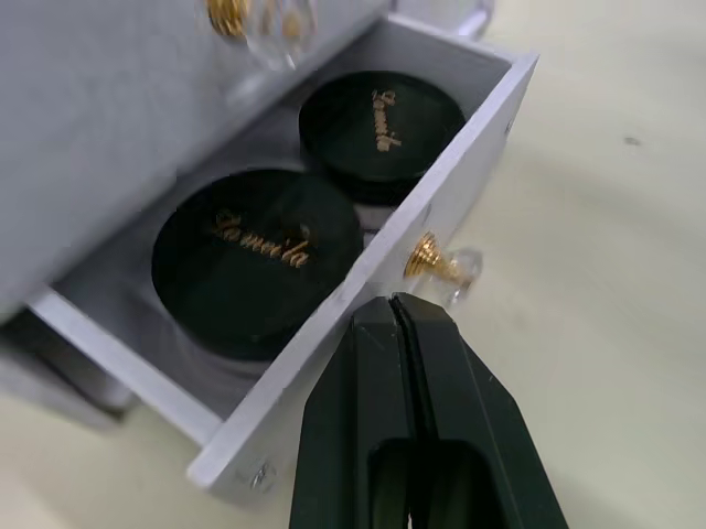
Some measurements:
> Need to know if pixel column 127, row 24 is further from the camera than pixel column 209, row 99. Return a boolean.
False
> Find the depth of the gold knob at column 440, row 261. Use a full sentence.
The distance from the camera to the gold knob at column 440, row 261 comes out to 114 millimetres.
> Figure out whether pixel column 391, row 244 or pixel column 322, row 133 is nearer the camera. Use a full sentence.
Between pixel column 322, row 133 and pixel column 391, row 244, the one that comes first in depth is pixel column 391, row 244.
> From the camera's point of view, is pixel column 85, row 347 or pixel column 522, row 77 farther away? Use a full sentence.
Comparing how far pixel column 522, row 77 and pixel column 85, row 347 are from the camera, the farther is pixel column 522, row 77.
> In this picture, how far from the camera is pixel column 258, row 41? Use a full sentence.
Relative to the camera, pixel column 258, row 41 sits at a depth of 91 millimetres.
